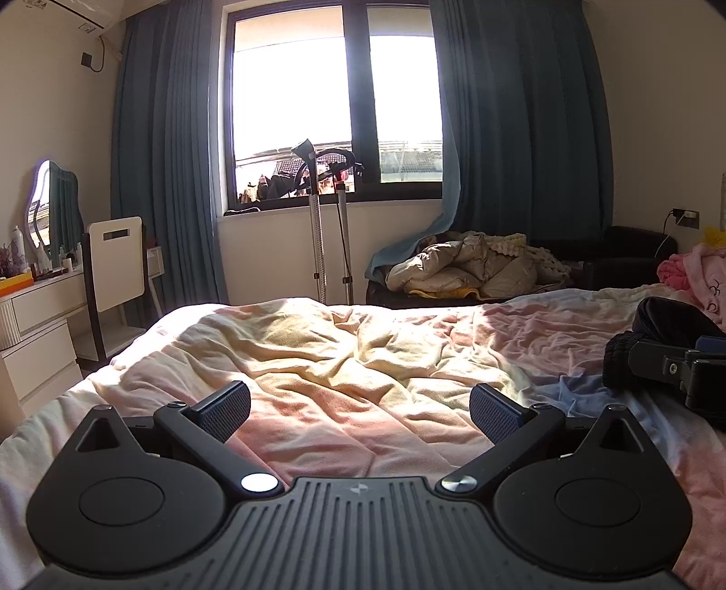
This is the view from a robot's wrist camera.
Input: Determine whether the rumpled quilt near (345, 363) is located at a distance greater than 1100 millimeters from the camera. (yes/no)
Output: no
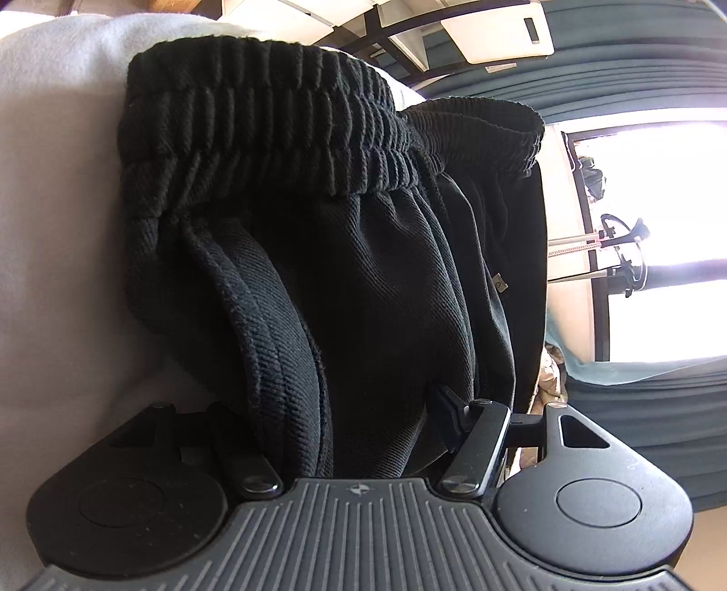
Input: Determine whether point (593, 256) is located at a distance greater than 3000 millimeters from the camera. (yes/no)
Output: no
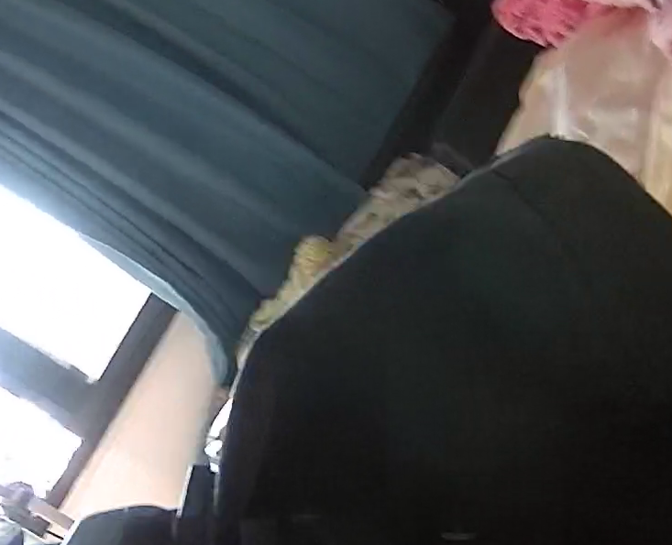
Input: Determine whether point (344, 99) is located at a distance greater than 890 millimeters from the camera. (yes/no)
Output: yes
